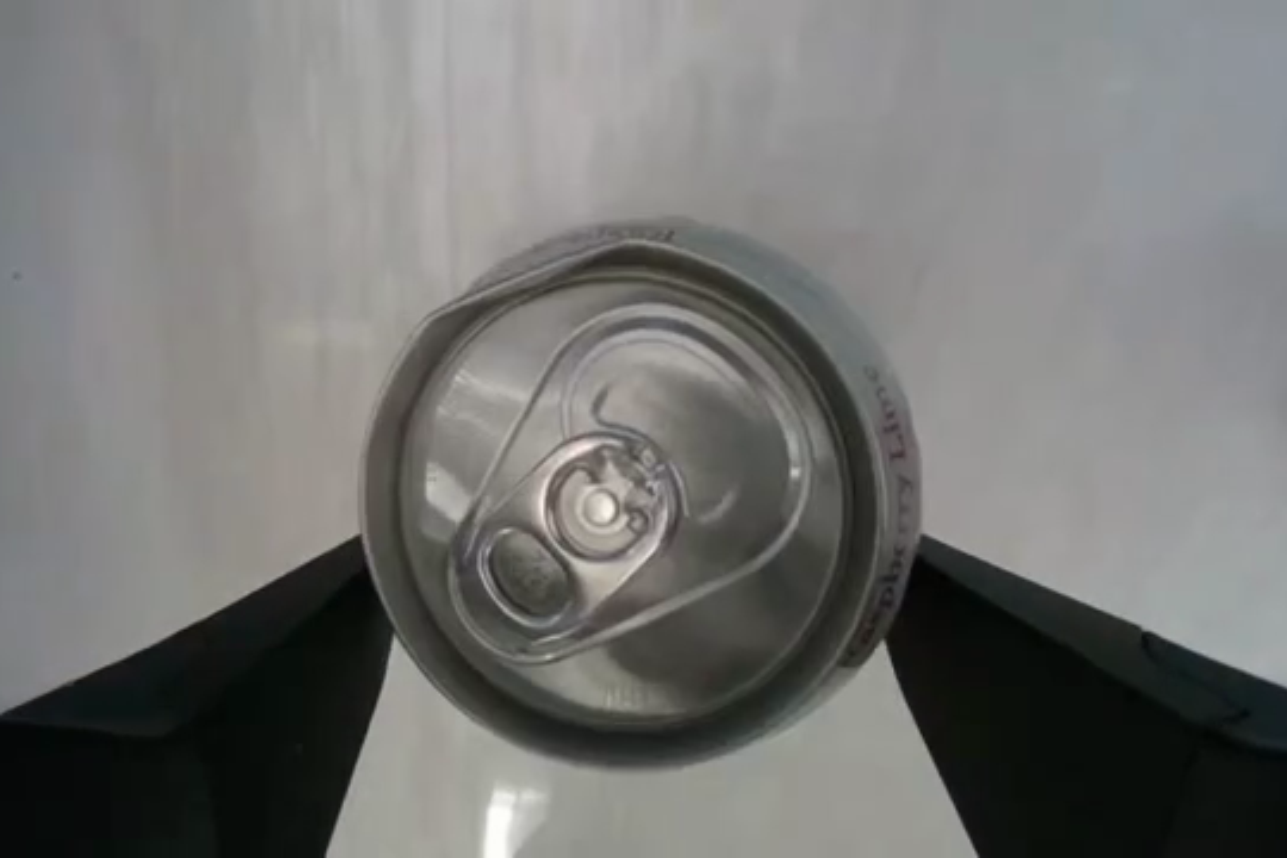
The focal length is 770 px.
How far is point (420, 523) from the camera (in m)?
0.091
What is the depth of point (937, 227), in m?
0.174
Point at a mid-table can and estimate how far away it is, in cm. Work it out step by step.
Position in the image: (639, 463)
Endpoints: (521, 255), (761, 735)
Apparent size = sqrt((761 - 521)^2 + (735 - 255)^2) = 537 px
Actual size: about 6.0 cm
Distance from the camera = focal length * actual size / apparent size = 770 * 6.0 / 537 = 8.6 cm
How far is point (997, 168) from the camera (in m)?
0.169
